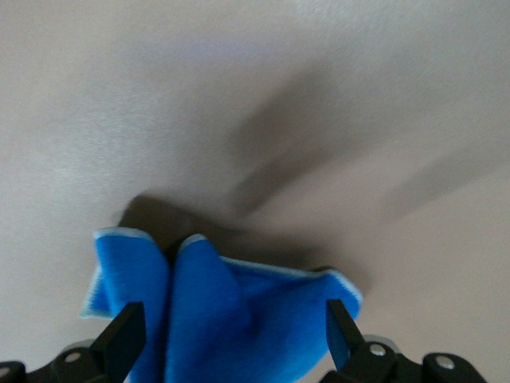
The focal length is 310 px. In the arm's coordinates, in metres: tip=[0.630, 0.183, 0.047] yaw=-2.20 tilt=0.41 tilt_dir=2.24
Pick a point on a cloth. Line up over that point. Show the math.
Cloth: pixel (227, 319)
Spot straight below the gripper: (248, 244)
Error right in the image ≈ -0.008 m
Error up in the image ≈ -0.022 m
Image right, in the arm's axes = (cos(yaw), sin(yaw)) = (cos(-2.20), sin(-2.20)) = (-0.589, -0.808)
Image up, in the arm's axes = (-sin(yaw), cos(yaw)) = (0.808, -0.589)
Move = error right × image right + error up × image up = -0.008 × (-0.589, -0.808) + (-0.022) × (0.808, -0.589) = (-0.013, 0.019) m
Target = tip + move = (0.630, 0.183) + (-0.013, 0.019) = (0.617, 0.202) m
Distance to move = √((-0.013)² + 0.019²) = 0.023 m
Already lined up (within 0.02 m)? 0.023 ≥ 0.02, so no
